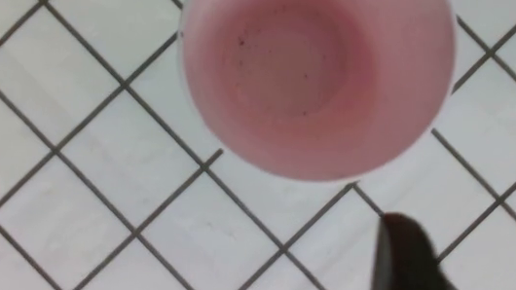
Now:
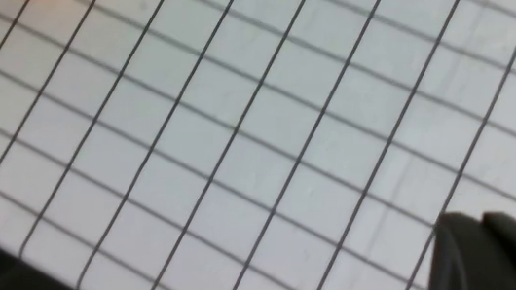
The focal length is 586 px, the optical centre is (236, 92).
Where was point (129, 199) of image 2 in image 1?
out of view
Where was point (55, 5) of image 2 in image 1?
out of view
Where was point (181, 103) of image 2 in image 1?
out of view
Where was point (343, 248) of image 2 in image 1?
out of view
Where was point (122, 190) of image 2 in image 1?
out of view
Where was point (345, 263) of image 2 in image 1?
out of view
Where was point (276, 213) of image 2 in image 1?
out of view
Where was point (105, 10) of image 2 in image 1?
out of view
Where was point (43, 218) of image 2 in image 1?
out of view
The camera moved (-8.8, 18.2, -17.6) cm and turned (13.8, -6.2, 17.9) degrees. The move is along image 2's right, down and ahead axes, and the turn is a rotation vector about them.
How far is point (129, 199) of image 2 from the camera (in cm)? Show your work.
In image 1: out of view, so can't triangulate
Depth by eye ≈ 44.9 cm
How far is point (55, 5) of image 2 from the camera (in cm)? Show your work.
In image 1: out of view, so can't triangulate
Depth by eye ≈ 48.7 cm
